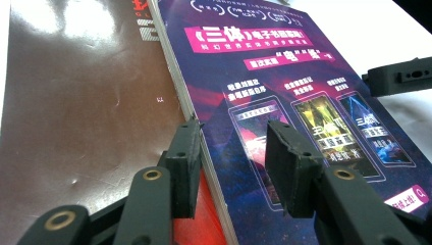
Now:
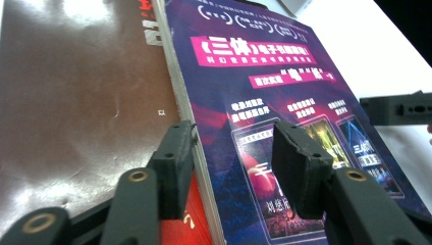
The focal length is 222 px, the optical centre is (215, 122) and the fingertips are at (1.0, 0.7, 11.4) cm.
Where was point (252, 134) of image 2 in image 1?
[250, 111]
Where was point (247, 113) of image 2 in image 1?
[243, 93]
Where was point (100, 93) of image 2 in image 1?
[101, 85]
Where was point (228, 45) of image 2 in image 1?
[222, 33]
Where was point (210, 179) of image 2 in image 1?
[210, 154]
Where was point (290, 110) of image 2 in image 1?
[288, 88]
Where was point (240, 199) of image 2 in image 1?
[240, 169]
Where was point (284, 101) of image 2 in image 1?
[281, 80]
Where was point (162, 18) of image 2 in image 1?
[157, 15]
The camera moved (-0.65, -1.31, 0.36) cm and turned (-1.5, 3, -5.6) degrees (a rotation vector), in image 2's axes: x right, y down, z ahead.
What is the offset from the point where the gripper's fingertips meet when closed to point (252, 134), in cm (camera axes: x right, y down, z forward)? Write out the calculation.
Match in image 1: (250, 111)
Lens distortion: small
Without the rotation = (250, 111) rotated by (1.5, -3, 5.6) degrees = (239, 108)
Disparity in y = 108 − 134 = -26 px
Pixels from centre = 108 − 122 = -14 px
Depth = (focal length × move down − pixels from centre × move ahead) ÷ disparity = (222 × (-1.31) − (-14) × 0.36) ÷ (-26) = (-290.82 − (-5.04)) ÷ (-26) = -285.78 ÷ (-26) = 11.0 cm
Right of the camera = (x − centre x) × depth ÷ focal length = (252 − 215) × 11.0 ÷ 222 = 1.8 cm
Down from the camera = (y − centre y) × depth ÷ focal length = (134 − 122) × 11.0 ÷ 222 = 0.6 cm
From the fingertips = (right, down, depth) − fingertips = (1.8, 0.6, 11.0) − (1.0, 0.7, 11.4) = (0.8, -0.1, -0.4) cm
Between the fingers? yes
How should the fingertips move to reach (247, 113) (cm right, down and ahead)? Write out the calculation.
Match in image 1: (243, 93)
Lens distortion: small
Without the rotation = (243, 93) rotated by (1.5, -3, 5.6) degrees = (234, 90)
Disparity in y = 90 − 113 = -23 px
Pixels from centre = 90 − 122 = -32 px
Depth = (focal length × move down − pixels from centre × move ahead) ÷ disparity = (222 × (-1.31) − (-32) × 0.36) ÷ (-23) = (-290.82 − (-11.52)) ÷ (-23) = -279.3 ÷ (-23) = 12.1 cm
Right of the camera = (x − centre x) × depth ÷ focal length = (247 − 215) × 12.1 ÷ 222 = 1.7 cm
Down from the camera = (y − centre y) × depth ÷ focal length = (113 − 122) × 12.1 ÷ 222 = -0.5 cm
From the fingertips = (right, down, depth) − fingertips = (1.7, -0.5, 12.1) − (1.0, 0.7, 11.4) = (0.7, -1.2, 0.7) cm
Between the fingers? maybe
